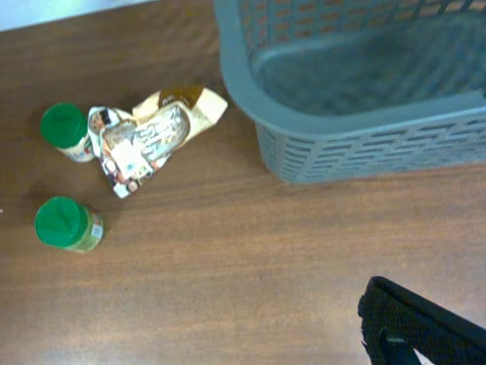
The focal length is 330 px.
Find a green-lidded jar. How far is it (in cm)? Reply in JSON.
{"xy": [68, 224], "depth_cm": 43.6}
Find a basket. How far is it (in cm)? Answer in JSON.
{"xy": [370, 81], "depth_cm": 48.7}
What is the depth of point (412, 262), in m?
0.428
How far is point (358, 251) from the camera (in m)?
0.443
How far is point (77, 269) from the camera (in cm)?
50.2
